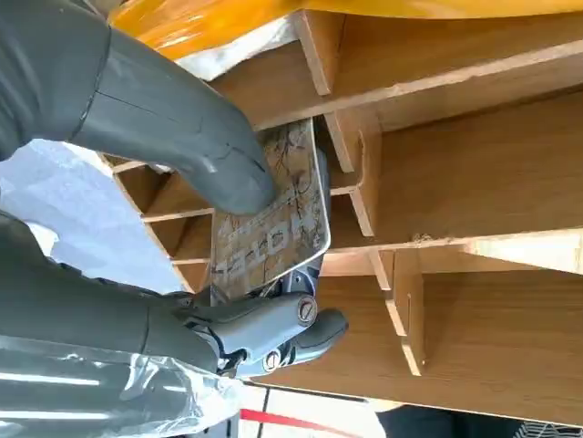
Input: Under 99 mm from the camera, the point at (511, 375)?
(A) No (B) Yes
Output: A
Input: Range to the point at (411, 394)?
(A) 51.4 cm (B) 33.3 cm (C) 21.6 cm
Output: C
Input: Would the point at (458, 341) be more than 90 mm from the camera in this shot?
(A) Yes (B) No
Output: A
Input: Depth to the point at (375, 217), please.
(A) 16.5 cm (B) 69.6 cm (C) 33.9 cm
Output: A
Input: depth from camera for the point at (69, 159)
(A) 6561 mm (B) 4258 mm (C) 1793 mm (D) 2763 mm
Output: C
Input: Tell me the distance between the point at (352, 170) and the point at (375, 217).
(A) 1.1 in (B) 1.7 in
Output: A
